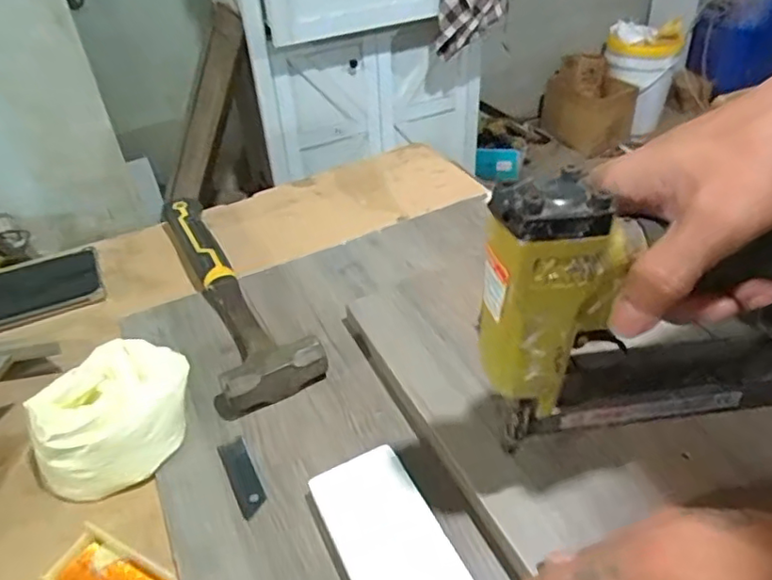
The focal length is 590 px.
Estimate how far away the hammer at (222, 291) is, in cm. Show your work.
Edges: (188, 198), (247, 414)
True size across the line of sight: about 18.8 cm
Size in pixels = sqrt((247 - 188)^2 + (414 - 198)^2) = 224 px
Distance from the camera = focal length * true size / size in pixels = 590 * 18.8 / 224 = 49.5 cm
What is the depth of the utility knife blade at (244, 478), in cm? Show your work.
Edges: (227, 443), (255, 513)
True size across the line of sight: about 4.7 cm
Size in pixels = sqrt((255 - 227)^2 + (513 - 443)^2) = 75 px
Distance from the camera = focal length * true size / size in pixels = 590 * 4.7 / 75 = 37.0 cm
